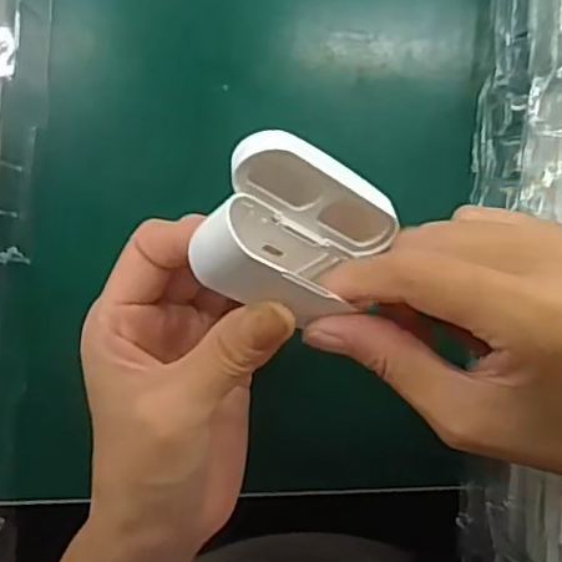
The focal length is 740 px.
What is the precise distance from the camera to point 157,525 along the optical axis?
267mm

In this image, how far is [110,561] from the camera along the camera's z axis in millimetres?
276

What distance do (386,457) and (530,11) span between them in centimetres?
23.0

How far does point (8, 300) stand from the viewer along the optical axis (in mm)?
324

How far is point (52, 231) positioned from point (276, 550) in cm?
23.7

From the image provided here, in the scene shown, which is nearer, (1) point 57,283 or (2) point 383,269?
(2) point 383,269

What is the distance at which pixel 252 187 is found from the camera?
0.230 m

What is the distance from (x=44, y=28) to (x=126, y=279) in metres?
0.130

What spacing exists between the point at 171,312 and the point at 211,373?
4.4 cm

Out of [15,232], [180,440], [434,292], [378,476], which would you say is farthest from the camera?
[378,476]

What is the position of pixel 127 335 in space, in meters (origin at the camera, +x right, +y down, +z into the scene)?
(-0.056, 0.020, 0.268)

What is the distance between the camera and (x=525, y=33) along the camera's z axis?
32.6 cm

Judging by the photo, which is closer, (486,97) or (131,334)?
(131,334)

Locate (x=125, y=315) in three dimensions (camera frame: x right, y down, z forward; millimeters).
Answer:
(-57, 13, 268)

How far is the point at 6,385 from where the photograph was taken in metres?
0.324

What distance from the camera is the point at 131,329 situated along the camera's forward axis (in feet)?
0.882

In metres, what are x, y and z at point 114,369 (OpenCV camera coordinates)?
(-0.061, 0.032, 0.265)

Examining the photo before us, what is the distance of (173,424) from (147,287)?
0.055 m

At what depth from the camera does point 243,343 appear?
24.5cm

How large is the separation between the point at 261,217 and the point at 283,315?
0.032 meters

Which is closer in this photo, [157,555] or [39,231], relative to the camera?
[157,555]

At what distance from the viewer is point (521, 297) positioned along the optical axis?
21.0 cm

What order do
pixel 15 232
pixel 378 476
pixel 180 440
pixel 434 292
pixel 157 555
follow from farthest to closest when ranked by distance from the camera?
pixel 378 476, pixel 15 232, pixel 157 555, pixel 180 440, pixel 434 292
